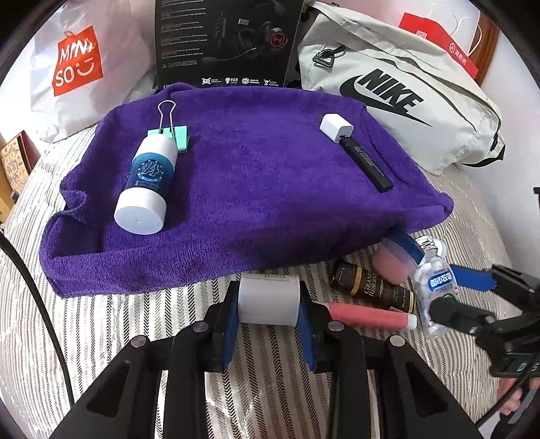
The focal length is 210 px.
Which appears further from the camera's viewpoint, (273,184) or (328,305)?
(273,184)

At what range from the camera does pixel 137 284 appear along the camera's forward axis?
0.331ft

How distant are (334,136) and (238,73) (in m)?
0.190

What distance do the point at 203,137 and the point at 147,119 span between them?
0.075 m

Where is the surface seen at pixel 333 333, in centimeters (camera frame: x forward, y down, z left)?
(7.2, 3.9, -2.6)

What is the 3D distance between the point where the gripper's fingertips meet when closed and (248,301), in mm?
34

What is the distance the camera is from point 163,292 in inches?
4.63

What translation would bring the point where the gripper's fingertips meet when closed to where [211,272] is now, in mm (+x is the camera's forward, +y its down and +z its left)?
(-17, -14, 31)

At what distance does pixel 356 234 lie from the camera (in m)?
0.123

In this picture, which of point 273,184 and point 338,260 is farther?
point 273,184

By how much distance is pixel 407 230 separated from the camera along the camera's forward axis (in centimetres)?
14.0

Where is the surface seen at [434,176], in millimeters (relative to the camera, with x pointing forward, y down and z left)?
(251, -97, -277)

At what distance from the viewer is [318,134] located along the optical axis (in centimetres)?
21.9

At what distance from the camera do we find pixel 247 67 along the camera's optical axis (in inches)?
9.57

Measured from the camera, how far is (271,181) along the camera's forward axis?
16.9 cm

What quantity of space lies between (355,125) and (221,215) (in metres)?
0.220

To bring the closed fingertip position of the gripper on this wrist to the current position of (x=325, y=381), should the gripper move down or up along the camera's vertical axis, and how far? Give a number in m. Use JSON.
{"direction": "down", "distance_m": 0.057}

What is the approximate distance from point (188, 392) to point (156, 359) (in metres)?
0.028

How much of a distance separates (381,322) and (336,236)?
65mm

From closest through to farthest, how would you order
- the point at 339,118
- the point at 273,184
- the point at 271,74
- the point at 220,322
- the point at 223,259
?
the point at 220,322 < the point at 223,259 < the point at 273,184 < the point at 339,118 < the point at 271,74

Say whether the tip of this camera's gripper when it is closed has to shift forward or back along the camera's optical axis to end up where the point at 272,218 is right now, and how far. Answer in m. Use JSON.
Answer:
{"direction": "forward", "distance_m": 0.021}

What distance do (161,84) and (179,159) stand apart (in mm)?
200

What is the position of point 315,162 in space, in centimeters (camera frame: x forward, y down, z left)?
(19.1, -7.1, -4.7)

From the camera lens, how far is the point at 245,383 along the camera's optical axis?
9.7 cm

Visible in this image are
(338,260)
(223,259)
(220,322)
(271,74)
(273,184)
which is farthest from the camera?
(271,74)

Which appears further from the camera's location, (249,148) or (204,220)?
(249,148)

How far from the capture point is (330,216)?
0.160m
